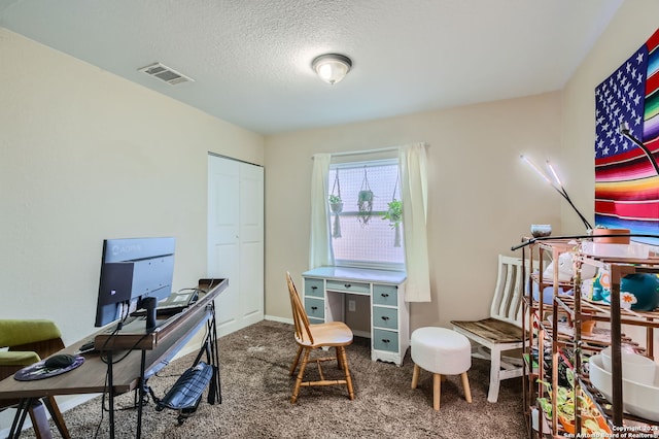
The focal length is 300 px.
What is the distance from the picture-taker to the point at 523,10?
1.60 meters

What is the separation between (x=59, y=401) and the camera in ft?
6.61

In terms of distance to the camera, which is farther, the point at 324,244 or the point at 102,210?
the point at 324,244

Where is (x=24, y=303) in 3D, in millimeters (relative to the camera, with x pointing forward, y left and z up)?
(1849, 1896, -521)

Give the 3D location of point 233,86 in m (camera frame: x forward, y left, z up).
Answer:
(2.50, 0.81, 1.12)

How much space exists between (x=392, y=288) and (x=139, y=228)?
7.40 feet

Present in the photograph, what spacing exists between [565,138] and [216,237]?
11.2 feet

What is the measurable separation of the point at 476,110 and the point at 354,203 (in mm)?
1538

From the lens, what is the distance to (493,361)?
2.15 m

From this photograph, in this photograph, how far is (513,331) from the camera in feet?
7.70

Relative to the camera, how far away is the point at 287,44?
1.92 meters

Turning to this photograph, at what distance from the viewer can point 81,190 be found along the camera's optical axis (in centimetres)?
213

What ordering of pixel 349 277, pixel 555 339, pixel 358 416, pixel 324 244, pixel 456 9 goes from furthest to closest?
pixel 324 244, pixel 349 277, pixel 358 416, pixel 456 9, pixel 555 339

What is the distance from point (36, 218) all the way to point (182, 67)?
1.40 meters

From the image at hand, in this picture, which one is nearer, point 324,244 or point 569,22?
point 569,22

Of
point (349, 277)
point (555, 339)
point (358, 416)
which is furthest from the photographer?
point (349, 277)

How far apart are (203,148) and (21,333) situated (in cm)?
204

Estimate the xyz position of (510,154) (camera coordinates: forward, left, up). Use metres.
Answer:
(2.75, -1.67, 0.60)

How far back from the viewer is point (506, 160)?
276cm

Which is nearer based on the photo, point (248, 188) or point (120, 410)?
point (120, 410)

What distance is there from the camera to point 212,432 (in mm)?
1815

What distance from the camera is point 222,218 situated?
335 centimetres

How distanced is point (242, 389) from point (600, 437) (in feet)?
6.98
